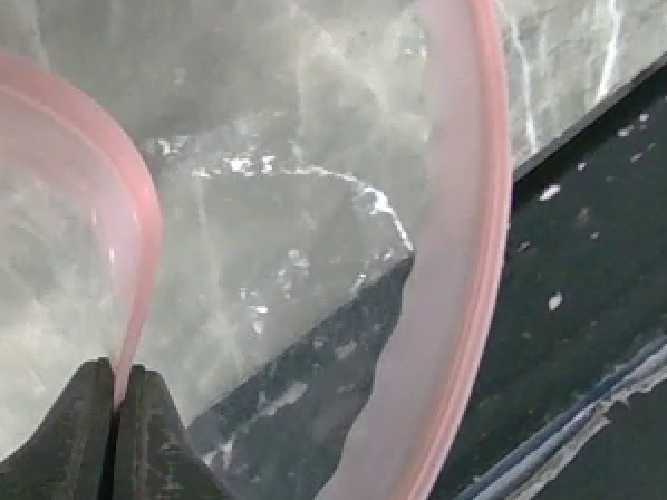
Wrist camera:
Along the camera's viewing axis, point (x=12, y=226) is 20.2 centimeters out.
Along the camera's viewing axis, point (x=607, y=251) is 26.7 centimeters out.
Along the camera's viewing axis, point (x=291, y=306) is 23.2 centimeters out.
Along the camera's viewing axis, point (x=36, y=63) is 18.9 centimeters out.
